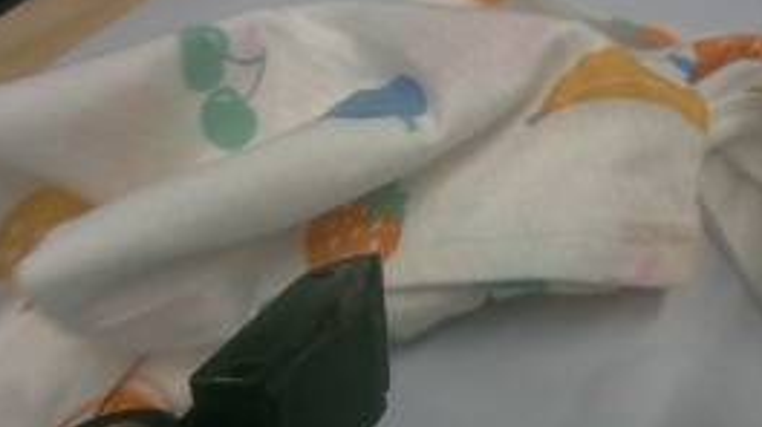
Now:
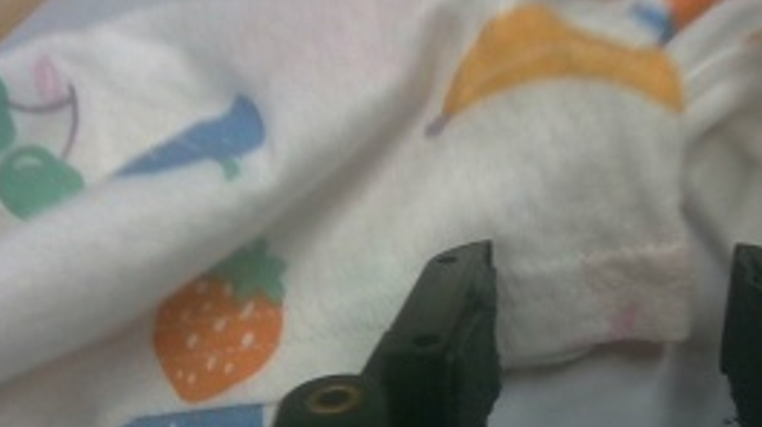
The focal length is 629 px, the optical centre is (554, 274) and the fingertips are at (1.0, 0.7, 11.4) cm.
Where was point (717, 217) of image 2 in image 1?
[711, 208]
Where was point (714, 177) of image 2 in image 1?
[715, 181]
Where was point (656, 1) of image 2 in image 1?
[686, 55]
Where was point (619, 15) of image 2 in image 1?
[659, 61]
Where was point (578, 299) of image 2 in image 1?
[618, 247]
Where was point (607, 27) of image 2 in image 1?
[659, 69]
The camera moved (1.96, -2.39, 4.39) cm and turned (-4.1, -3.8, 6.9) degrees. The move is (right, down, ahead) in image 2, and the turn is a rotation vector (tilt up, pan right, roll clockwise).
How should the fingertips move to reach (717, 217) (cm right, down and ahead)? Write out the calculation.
In image 1: (711, 208)
Lens distortion: small
Corrected for the turn = (711, 208) rotated by (4.1, 3.8, -6.9) degrees = (746, 139)
Shift in y = 139 - 217 = -78 px
Pixels from centre = 139 - 274 = -135 px
Depth = (focal length × move down - pixels from centre × move ahead) / shift = (629 × (-2.39) - (-135) × 4.39) / (-78) = (-1503.31 - (-592.65)) / (-78) = -910.66 / (-78) = 11.7 cm
Right of the camera = (x - centre x) × depth / focal length = (717 - 554) × 11.7 / 629 = 3.0 cm
Down from the camera = (y - centre y) × depth / focal length = (217 - 274) × 11.7 / 629 = -1.1 cm
From the fingertips = (right, down, depth) - fingertips = (3.0, -1.1, 11.7) - (1.0, 0.7, 11.4) = (2.0, -1.8, 0.3) cm
If I closed now, would that point be between the fingertips? maybe
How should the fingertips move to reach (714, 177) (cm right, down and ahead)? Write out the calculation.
In image 1: (715, 181)
Lens distortion: small
Corrected for the turn = (715, 181) rotated by (4.1, 3.8, -6.9) degrees = (747, 110)
Shift in y = 110 - 177 = -67 px
Pixels from centre = 110 - 274 = -164 px
Depth = (focal length × move down - pixels from centre × move ahead) / shift = (629 × (-2.39) - (-164) × 4.39) / (-67) = (-1503.31 - (-719.96)) / (-67) = -783.35 / (-67) = 11.7 cm
Right of the camera = (x - centre x) × depth / focal length = (714 - 554) × 11.7 / 629 = 3.0 cm
Down from the camera = (y - centre y) × depth / focal length = (177 - 274) × 11.7 / 629 = -1.8 cm
From the fingertips = (right, down, depth) - fingertips = (3.0, -1.8, 11.7) - (1.0, 0.7, 11.4) = (2.0, -2.5, 0.3) cm
If I closed now, would that point be between the fingertips? no
